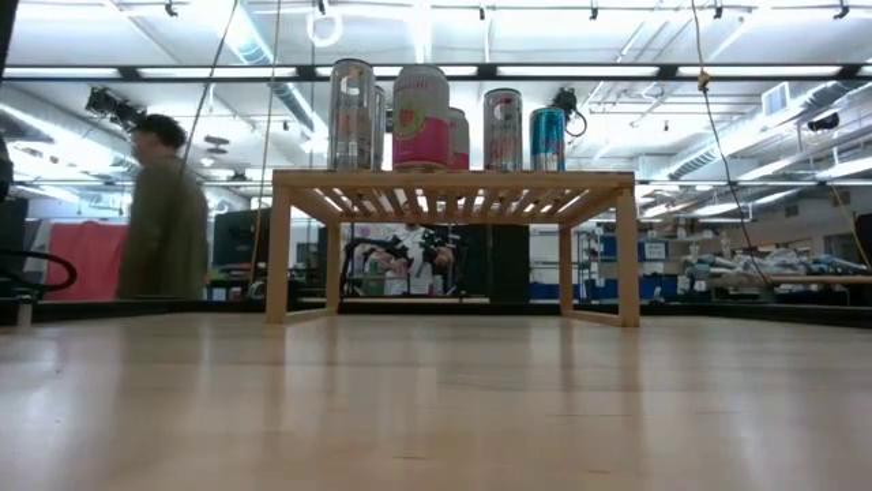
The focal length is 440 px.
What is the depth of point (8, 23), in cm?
40.8
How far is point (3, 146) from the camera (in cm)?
40.1
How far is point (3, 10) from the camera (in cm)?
40.1
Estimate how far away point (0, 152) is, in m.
0.40
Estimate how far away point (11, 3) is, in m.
0.41
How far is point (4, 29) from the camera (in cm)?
40.5
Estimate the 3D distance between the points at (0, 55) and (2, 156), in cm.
9.2
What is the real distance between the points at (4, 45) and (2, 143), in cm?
9.2
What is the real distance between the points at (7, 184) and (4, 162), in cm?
2.0
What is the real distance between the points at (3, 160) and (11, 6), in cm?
14.2
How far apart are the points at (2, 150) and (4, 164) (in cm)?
1.3
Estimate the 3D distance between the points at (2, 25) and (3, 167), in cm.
12.7
